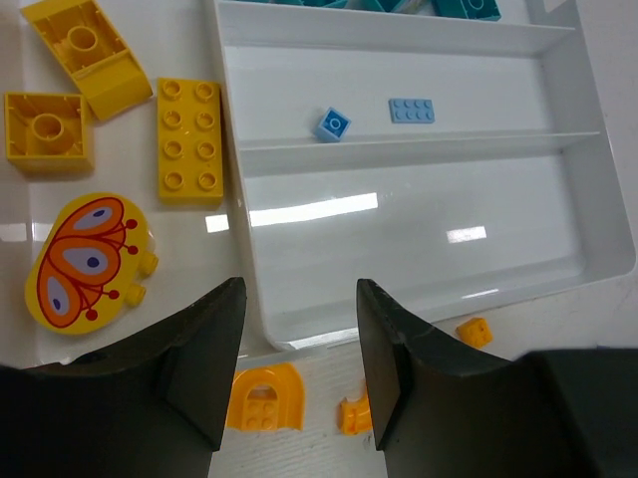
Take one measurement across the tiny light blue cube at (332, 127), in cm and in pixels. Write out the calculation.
Real size ≈ 1.6 cm
Edges: (321, 120), (343, 134)
Size in pixels = √((343 − 321)² + (134 − 120)²) = 26 px
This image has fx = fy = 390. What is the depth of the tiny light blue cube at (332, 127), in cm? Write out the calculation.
Depth = focal length × real size ÷ size in pixels = 390 × 1.6 ÷ 26 = 24.0 cm
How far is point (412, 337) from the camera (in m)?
0.088
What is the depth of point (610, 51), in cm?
34.3
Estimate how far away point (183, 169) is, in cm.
19.6
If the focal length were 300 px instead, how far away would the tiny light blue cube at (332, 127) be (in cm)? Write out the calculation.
Depth = focal length × real size ÷ size in pixels = 300 × 1.6 ÷ 26 = 18.5 cm
